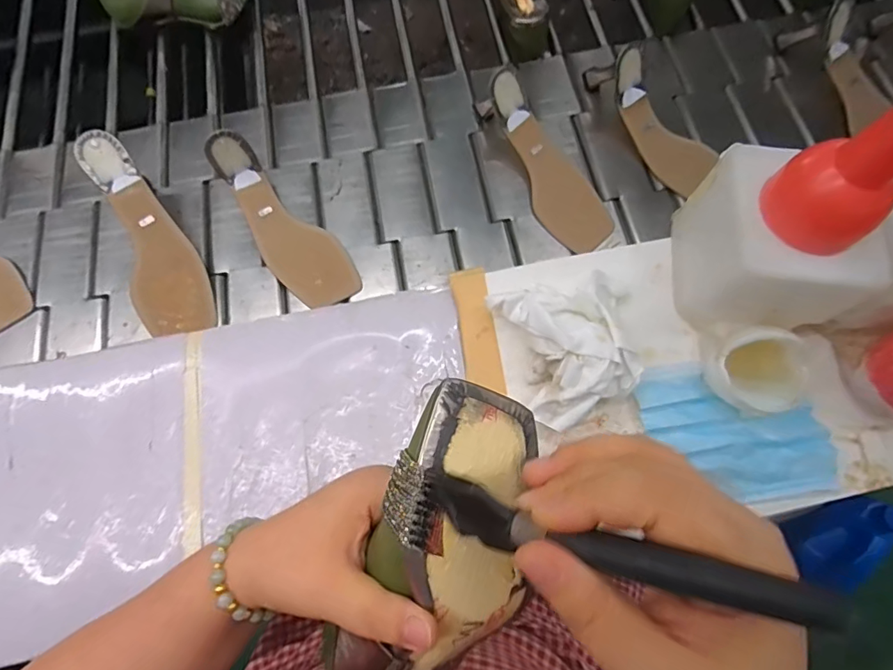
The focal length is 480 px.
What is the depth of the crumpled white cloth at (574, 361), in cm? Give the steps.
Edges: (513, 290), (568, 429)
Actual span parallel to the image plane ≈ 12.6 cm
Apparent span = sqrt((568 - 513)^2 + (429 - 290)^2) = 149 px
Depth = focal length * actual span / apparent span = 480 * 12.6 / 149 = 40.6 cm
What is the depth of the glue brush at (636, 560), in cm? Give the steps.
Edges: (425, 495), (845, 625)
Actual span parallel to the image plane ≈ 15.8 cm
Apparent span = sqrt((845 - 425)^2 + (625 - 495)^2) = 440 px
Depth = focal length * actual span / apparent span = 480 * 15.8 / 440 = 17.2 cm
